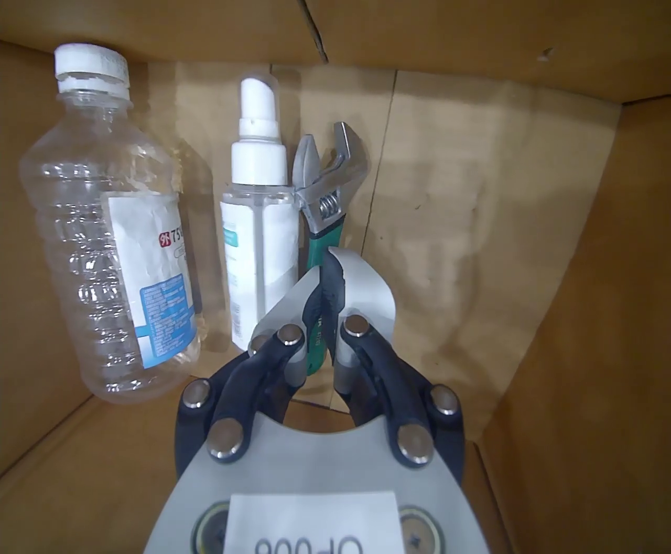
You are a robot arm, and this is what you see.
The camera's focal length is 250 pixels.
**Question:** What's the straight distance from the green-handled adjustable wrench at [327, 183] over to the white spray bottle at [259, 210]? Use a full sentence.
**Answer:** The white spray bottle at [259, 210] lies at a distance from the green-handled adjustable wrench at [327, 183] of about 0.033 metres.

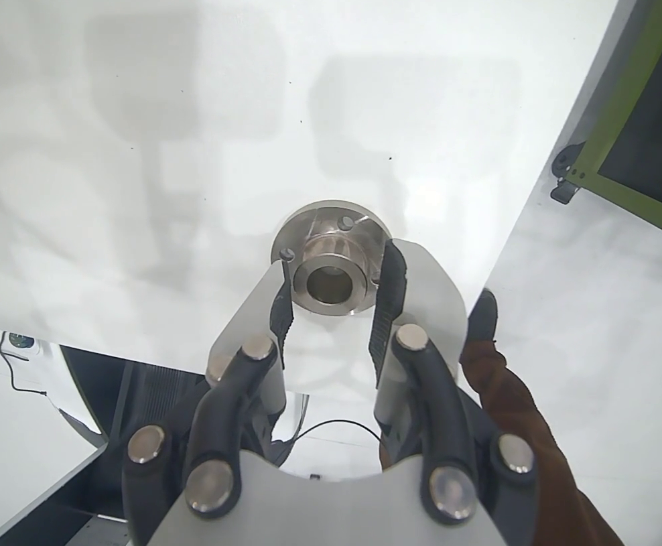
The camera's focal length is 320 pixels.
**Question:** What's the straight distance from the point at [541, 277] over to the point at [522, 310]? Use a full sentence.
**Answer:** The point at [522, 310] lies at a distance from the point at [541, 277] of about 0.113 metres.

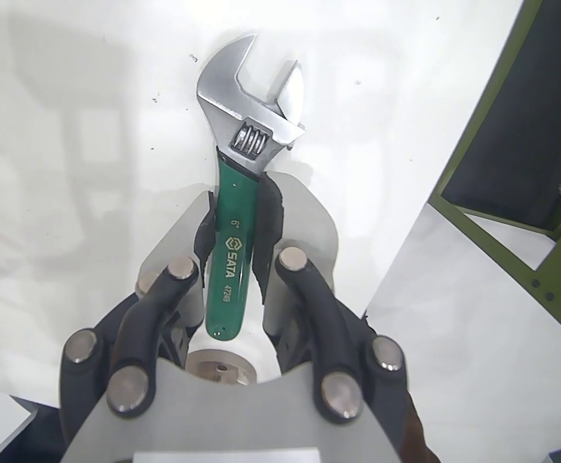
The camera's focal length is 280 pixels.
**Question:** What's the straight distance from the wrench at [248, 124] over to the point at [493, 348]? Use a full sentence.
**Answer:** The point at [493, 348] lies at a distance from the wrench at [248, 124] of about 1.496 metres.

